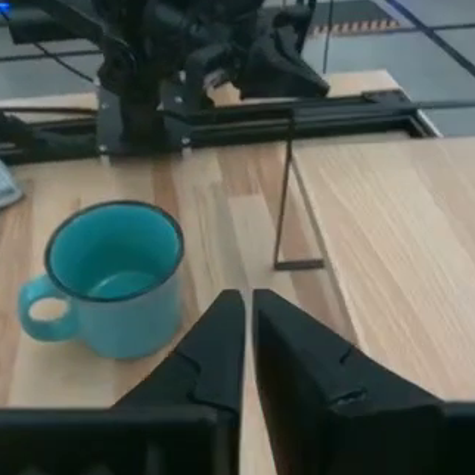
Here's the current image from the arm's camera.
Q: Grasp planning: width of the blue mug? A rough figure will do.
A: Around 10 cm across.
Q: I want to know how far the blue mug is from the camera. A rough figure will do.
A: Somewhere near 45 cm.
